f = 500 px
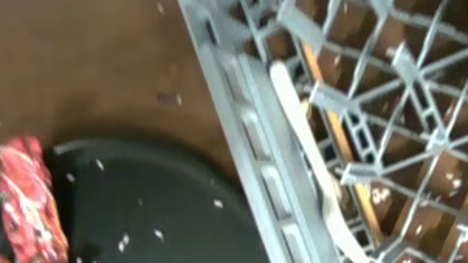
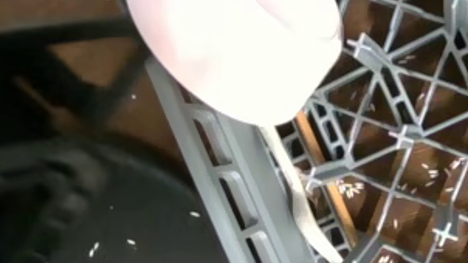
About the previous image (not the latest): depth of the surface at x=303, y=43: 14.6 inches
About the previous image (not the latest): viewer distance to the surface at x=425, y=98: 13.5 inches
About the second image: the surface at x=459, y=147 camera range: 12.2 inches
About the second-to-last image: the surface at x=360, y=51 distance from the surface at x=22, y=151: 11.8 inches
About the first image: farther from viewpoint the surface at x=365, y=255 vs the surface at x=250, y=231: the surface at x=250, y=231
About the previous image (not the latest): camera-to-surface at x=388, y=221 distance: 14.1 inches
